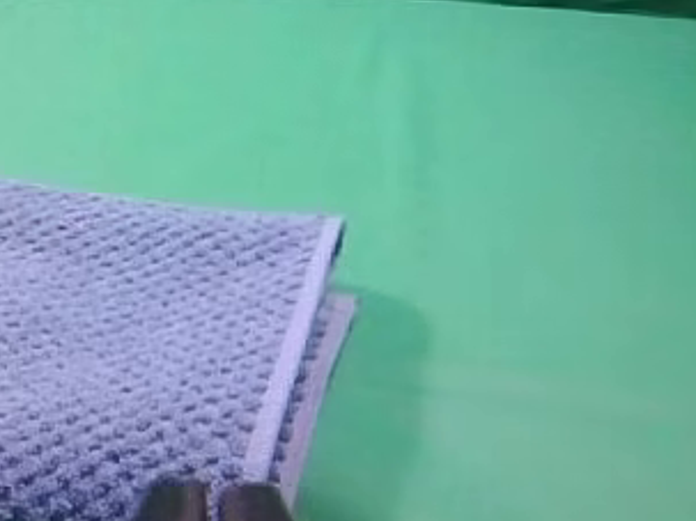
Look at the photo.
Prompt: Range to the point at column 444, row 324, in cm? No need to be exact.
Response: 45 centimeters

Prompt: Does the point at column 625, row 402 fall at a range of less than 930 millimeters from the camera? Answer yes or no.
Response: yes

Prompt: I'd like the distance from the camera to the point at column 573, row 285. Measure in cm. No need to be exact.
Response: 47 centimeters

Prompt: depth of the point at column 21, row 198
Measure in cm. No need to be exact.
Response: 45 centimeters

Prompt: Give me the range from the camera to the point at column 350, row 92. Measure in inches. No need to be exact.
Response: 24 inches

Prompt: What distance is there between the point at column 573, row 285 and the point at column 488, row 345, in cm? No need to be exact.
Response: 5 centimeters

